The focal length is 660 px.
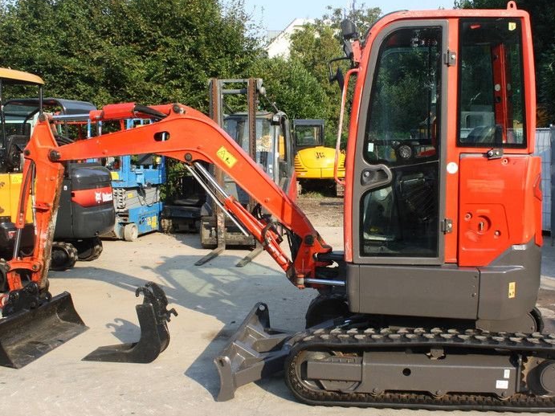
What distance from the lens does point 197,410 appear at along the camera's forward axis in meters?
5.03

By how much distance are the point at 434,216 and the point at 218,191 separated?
2.33 m

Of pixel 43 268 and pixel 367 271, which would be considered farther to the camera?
pixel 43 268

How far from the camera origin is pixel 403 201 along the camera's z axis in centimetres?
483

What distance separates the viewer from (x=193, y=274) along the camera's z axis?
992 cm

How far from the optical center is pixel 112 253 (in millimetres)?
11627

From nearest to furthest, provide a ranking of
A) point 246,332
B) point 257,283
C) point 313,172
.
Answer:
1. point 246,332
2. point 257,283
3. point 313,172

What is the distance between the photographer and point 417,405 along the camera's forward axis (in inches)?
191

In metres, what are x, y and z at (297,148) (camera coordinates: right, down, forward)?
(0.67, -1.97, 21.80)

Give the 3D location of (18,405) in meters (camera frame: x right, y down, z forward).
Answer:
(-1.97, 1.51, 5.19)

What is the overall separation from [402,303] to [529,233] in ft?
3.43

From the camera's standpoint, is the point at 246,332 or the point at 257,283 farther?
the point at 257,283

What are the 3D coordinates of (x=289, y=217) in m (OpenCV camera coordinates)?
(0.11, 0.08, 5.98)

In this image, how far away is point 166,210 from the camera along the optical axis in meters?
13.7

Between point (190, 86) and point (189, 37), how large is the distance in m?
1.17

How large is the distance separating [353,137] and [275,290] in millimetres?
4244

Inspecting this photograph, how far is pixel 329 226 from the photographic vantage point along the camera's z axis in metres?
14.4

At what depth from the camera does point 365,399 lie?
4.95m

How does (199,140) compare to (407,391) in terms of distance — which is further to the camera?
(199,140)

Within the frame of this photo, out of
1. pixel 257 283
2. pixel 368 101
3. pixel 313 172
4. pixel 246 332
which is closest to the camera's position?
pixel 368 101

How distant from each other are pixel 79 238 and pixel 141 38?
25.4 feet

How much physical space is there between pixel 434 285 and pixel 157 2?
1337 centimetres

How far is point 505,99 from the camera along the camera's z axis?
4.71m
